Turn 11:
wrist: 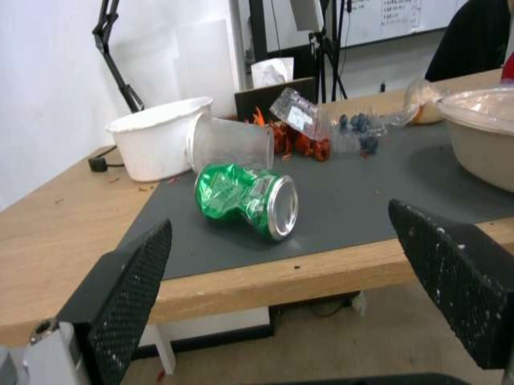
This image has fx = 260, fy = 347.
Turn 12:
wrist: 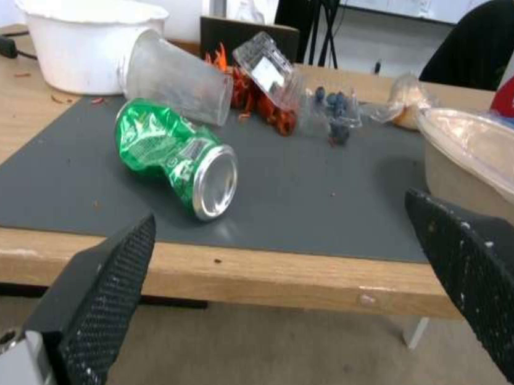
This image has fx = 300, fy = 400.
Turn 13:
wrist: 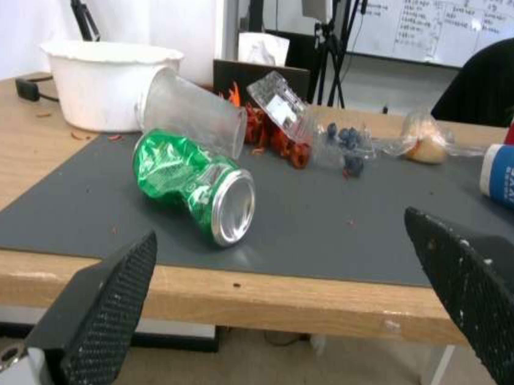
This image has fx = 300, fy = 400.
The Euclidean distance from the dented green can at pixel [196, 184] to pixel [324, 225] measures 14.4 cm.
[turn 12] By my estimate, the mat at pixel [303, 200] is 32.6 cm from the camera.
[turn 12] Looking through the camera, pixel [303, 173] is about 37.0 cm away.
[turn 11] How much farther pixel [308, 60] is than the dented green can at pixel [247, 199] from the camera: 216.1 cm.
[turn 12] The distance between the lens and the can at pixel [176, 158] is 27.0 cm.
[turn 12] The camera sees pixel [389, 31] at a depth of 266.4 cm.
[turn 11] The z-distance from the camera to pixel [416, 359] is 100.1 cm.
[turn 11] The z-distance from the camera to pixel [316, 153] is 46.6 cm.
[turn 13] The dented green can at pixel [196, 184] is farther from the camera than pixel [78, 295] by 19.2 cm.
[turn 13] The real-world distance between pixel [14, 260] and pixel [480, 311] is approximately 29.7 cm.
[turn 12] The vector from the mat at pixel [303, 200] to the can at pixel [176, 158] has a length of 13.8 cm.
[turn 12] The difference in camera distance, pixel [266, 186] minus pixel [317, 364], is -75.8 cm.
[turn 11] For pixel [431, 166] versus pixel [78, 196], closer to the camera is pixel [431, 166].
